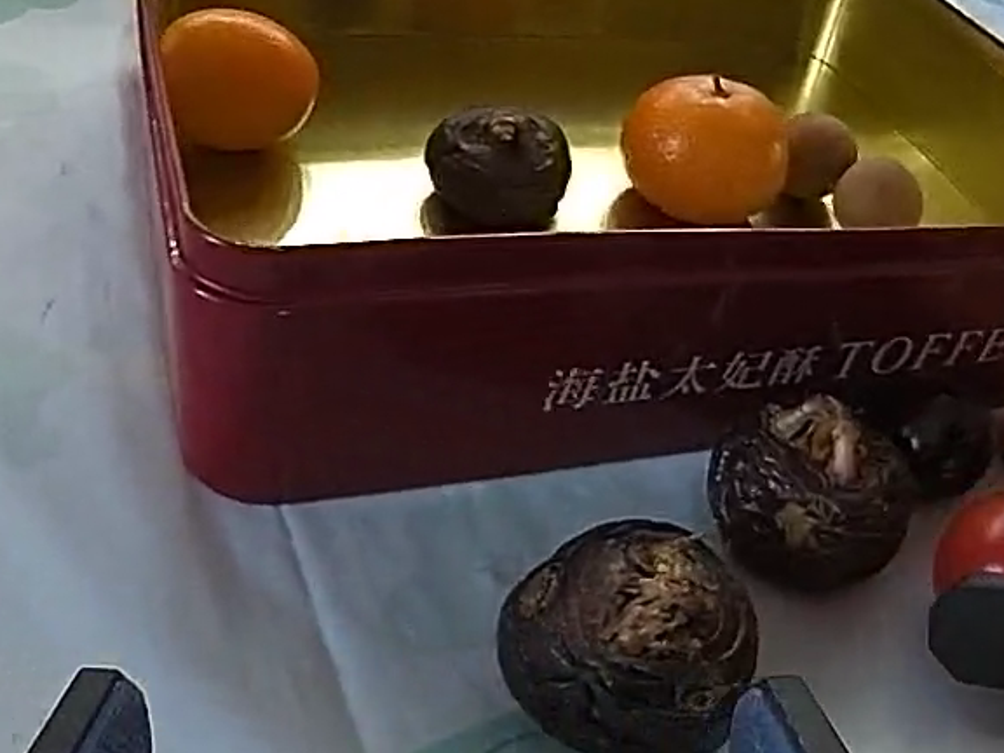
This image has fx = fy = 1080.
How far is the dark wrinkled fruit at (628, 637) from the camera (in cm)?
15.5
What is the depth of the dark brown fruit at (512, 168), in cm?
24.9
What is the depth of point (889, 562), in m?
0.177
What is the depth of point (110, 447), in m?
0.184
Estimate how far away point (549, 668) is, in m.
0.146
